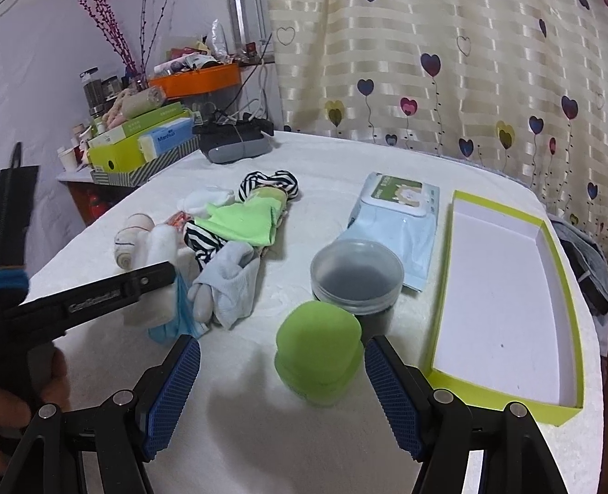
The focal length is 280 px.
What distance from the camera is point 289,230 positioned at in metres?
0.34

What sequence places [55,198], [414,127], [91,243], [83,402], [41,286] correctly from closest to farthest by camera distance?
[83,402], [41,286], [91,243], [414,127], [55,198]

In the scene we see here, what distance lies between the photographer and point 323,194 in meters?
0.41

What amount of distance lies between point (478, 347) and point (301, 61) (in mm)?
697

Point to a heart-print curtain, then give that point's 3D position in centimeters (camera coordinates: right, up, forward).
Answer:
(466,73), at (39.3, 41.5, 49.9)

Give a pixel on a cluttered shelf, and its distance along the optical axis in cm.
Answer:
(144, 142), 56.1 cm

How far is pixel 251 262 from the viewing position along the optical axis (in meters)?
0.25

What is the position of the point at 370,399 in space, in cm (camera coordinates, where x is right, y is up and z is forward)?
(5.0, -10.8, 18.0)

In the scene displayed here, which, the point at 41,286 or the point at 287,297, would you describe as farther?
the point at 41,286

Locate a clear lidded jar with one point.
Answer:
(358, 276)

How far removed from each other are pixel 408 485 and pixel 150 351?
0.23m

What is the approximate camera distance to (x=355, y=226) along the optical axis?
24.7 cm

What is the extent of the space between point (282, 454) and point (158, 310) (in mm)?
138

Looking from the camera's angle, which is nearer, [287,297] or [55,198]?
[287,297]

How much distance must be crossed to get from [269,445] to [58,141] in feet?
4.15

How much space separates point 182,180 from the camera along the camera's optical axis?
0.49 metres

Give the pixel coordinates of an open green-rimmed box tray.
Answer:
(572, 328)

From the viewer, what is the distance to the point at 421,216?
240 mm

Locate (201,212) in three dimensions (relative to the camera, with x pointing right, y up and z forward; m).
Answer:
(-0.126, 0.044, 0.334)

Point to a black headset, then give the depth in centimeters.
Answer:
(236, 142), 51.7 centimeters

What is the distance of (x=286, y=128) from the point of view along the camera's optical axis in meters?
0.70

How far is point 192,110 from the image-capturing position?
78.3 cm
